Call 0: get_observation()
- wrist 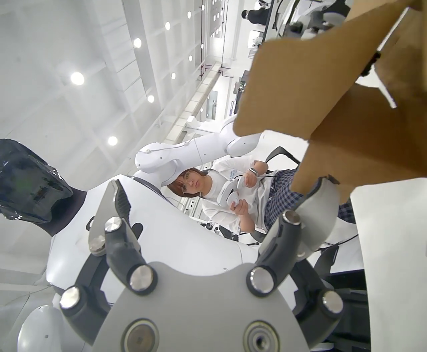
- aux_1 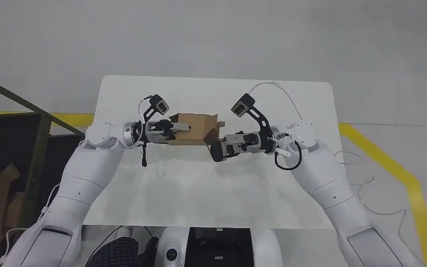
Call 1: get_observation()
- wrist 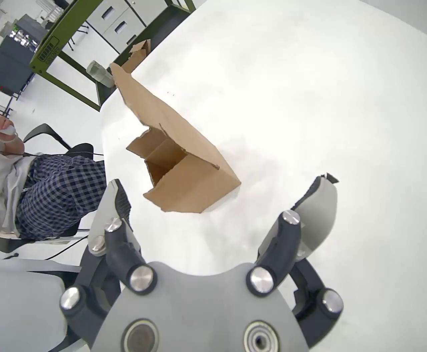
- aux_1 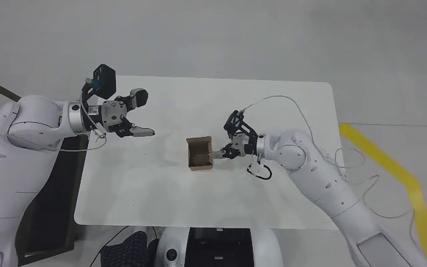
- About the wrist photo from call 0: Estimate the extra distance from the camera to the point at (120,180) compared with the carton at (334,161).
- 309 mm
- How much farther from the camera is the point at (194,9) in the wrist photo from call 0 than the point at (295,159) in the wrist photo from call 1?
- 4886 mm
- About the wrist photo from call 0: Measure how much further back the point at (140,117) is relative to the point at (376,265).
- 4438 mm
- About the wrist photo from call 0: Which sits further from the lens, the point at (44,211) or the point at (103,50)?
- the point at (103,50)
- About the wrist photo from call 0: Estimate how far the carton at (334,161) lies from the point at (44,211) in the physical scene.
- 549 mm
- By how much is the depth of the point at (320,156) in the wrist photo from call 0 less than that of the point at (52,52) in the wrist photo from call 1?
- 429 mm
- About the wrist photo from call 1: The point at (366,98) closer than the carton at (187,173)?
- no
